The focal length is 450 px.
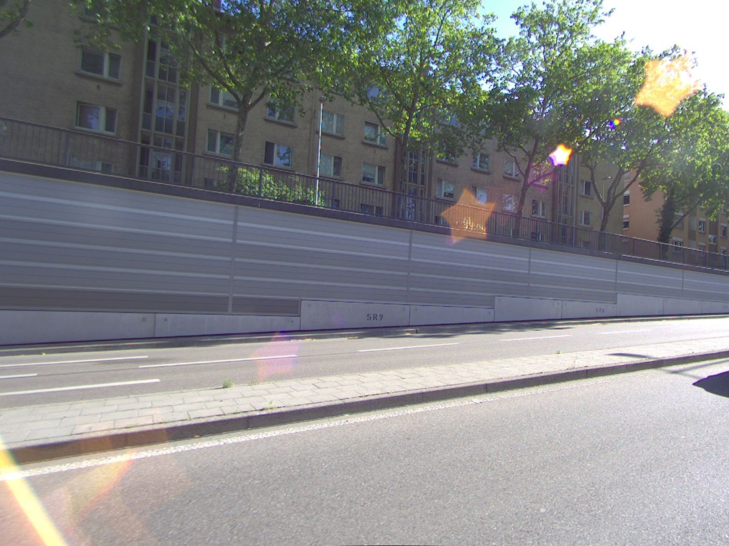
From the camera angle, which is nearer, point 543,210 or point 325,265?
point 325,265

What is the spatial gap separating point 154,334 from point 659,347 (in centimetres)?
1203

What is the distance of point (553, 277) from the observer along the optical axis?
1941 cm

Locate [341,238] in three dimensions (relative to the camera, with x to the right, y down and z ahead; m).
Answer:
(-0.76, -1.08, 14.81)

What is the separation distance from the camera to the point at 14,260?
11065 millimetres

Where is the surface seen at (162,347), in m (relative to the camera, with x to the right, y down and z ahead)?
(-4.83, 1.73, 11.13)

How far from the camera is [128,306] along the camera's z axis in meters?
12.1

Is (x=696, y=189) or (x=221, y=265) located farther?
(x=696, y=189)

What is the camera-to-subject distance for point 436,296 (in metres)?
16.5

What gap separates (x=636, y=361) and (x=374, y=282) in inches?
364

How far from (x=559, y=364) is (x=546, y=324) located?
38.5 ft

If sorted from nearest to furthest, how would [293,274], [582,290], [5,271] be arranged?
[5,271]
[293,274]
[582,290]

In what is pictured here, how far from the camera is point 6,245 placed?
1102cm

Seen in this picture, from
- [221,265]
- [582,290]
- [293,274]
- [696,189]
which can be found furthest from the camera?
[696,189]

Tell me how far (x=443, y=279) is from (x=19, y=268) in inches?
486

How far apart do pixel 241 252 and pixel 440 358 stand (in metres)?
7.39

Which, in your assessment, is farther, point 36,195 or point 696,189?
point 696,189

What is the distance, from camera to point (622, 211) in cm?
5138

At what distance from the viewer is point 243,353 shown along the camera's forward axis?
31.8 ft

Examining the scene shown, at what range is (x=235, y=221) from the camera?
43.8 feet

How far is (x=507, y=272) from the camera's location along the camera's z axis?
1817 cm

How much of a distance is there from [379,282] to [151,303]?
6914 millimetres

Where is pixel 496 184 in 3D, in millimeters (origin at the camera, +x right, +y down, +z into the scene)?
(10828, -7002, 36209)
